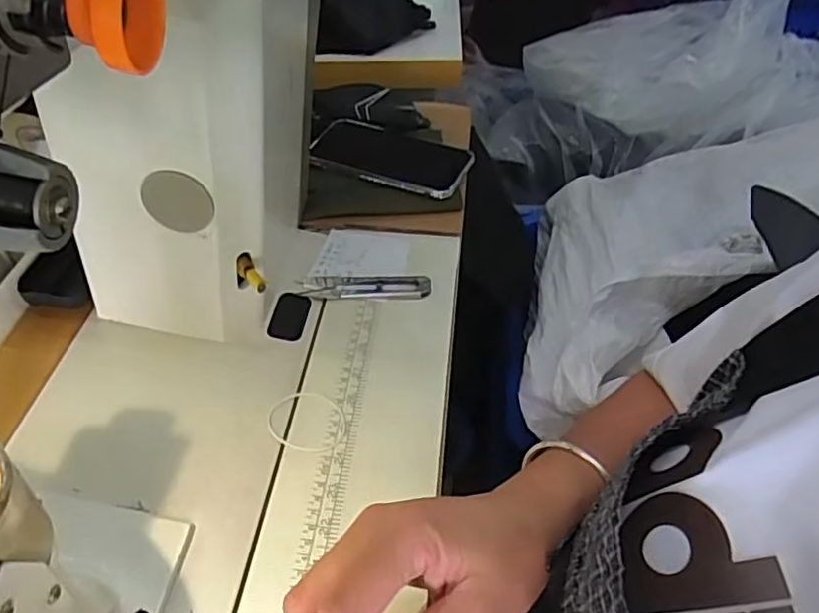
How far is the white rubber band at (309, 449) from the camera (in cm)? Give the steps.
Edge pixels: (266, 422), (347, 422)
Real size across the view ~ 5.8 cm
Apparent size = 347 - 266 = 81 px
Focal length ~ 620 px
Distance = focal length * real size / apparent size = 620 * 5.8 / 81 = 44.4 cm
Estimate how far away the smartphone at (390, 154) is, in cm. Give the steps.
Edge pixels: (314, 139), (463, 178)
Real size across the view ~ 15.8 cm
Apparent size = sqrt((463 - 314)**2 + (178 - 139)**2) = 154 px
Distance = focal length * real size / apparent size = 620 * 15.8 / 154 = 63.6 cm
